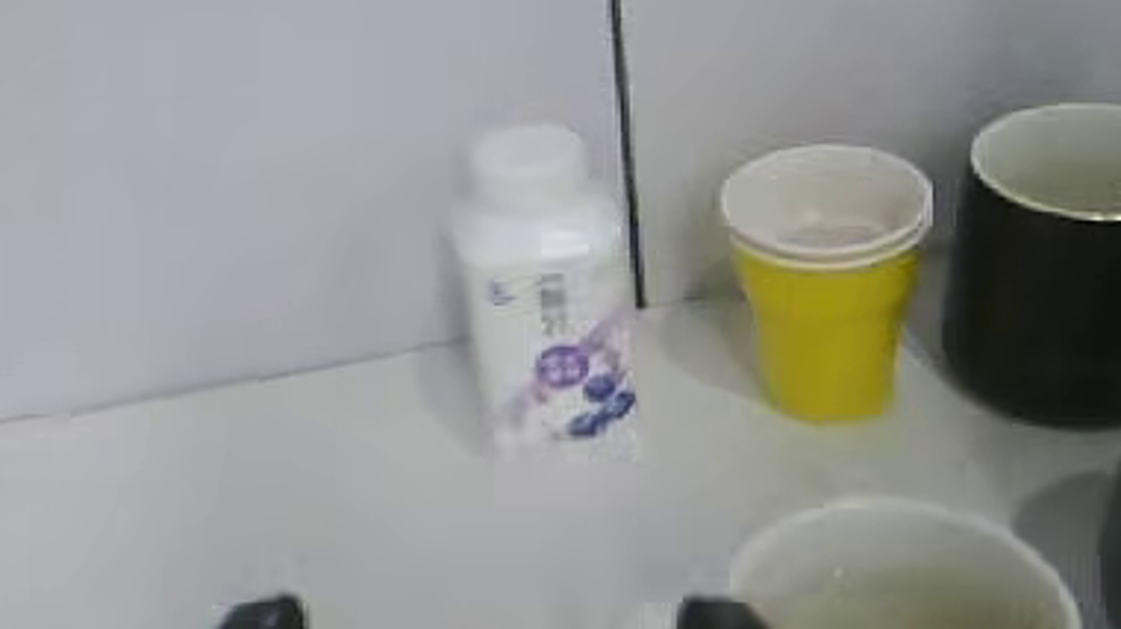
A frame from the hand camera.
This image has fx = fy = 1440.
the cup located at (x=822, y=221) distance to camera = 53.2 cm
the cup located at (x=822, y=221) actual length = 10.1 cm
width across the cup located at (x=822, y=221) = 5.8 cm
